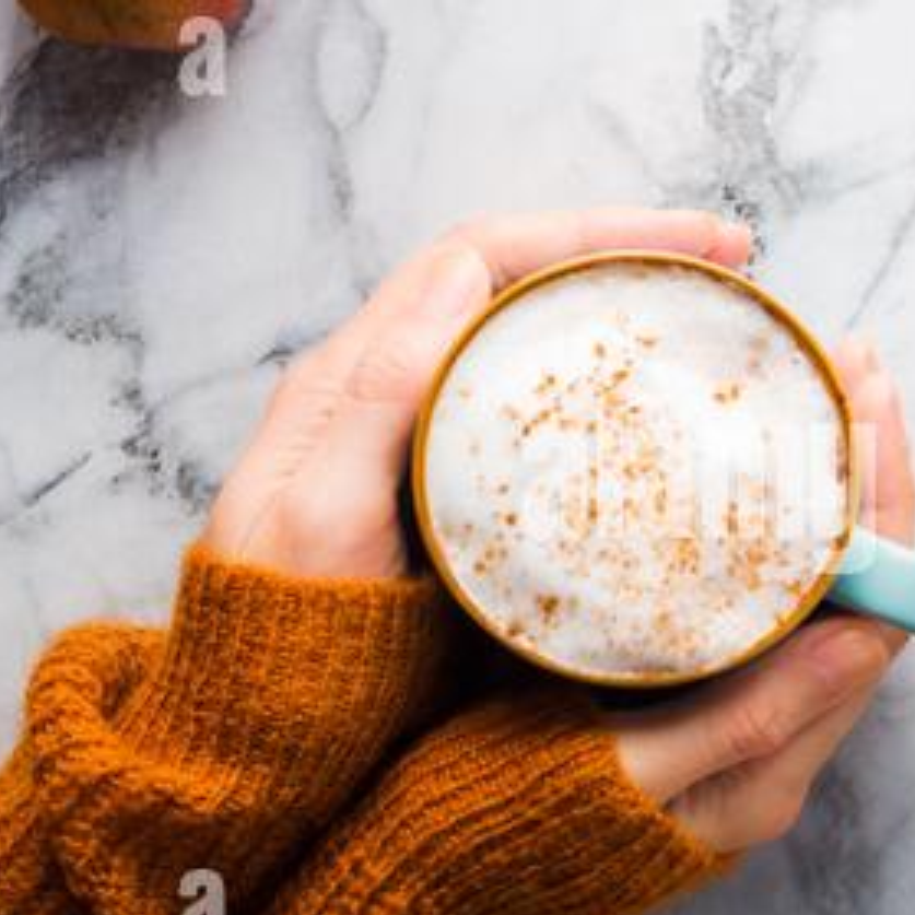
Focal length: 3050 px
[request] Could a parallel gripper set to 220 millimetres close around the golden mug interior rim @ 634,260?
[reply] yes
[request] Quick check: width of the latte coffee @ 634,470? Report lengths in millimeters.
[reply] ~90 millimetres
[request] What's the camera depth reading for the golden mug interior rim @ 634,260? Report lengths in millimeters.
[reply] ~643 millimetres
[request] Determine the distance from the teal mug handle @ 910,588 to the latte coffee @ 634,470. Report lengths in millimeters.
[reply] ~62 millimetres
